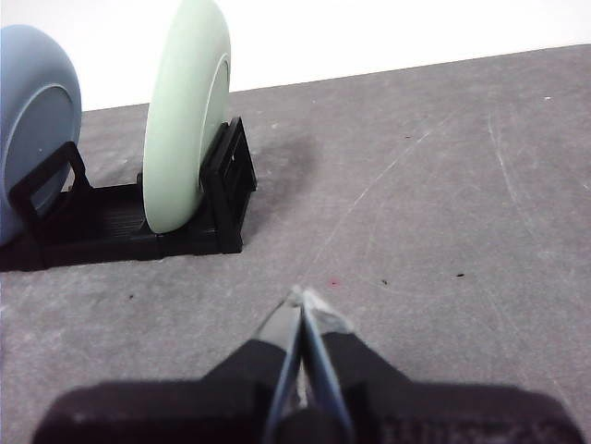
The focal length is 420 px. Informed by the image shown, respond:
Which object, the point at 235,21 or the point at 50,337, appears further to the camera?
the point at 235,21

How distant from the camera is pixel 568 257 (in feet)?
0.98

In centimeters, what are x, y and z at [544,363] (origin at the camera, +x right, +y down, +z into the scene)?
(13.5, 8.0, 23.3)

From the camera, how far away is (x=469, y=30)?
27.40 inches

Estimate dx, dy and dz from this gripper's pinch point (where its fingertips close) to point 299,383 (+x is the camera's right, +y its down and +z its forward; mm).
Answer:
(-2, 63, 95)

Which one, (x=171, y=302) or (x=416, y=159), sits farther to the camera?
(x=416, y=159)

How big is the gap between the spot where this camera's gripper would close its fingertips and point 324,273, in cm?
19.0

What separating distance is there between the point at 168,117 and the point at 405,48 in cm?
57.0

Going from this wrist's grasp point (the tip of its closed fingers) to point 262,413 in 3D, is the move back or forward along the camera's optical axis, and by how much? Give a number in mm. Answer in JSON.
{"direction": "back", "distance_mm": 69}

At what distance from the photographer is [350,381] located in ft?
0.26

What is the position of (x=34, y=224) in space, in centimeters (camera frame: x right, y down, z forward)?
(-23.6, 0.3, 36.8)

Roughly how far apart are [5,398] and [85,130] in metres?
0.53

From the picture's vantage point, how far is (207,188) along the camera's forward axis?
326 mm

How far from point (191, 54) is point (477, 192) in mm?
269

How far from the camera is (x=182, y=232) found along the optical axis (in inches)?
14.05

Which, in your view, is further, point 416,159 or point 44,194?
point 416,159

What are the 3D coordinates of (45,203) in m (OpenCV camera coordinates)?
(-0.250, -0.016, 0.407)

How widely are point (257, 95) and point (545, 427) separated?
718 mm

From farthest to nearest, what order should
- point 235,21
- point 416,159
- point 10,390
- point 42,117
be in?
point 235,21 > point 416,159 > point 42,117 > point 10,390

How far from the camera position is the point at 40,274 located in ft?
1.23

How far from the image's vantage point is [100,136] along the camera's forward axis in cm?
65.8

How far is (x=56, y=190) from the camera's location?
1.394 feet

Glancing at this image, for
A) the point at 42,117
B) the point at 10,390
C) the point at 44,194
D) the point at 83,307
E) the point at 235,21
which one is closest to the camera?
the point at 10,390

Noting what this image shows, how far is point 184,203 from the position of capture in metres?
0.32

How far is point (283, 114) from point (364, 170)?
229 mm

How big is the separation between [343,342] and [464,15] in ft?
2.42

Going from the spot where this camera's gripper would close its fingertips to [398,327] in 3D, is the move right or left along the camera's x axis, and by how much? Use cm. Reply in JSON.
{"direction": "right", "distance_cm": 6.2}
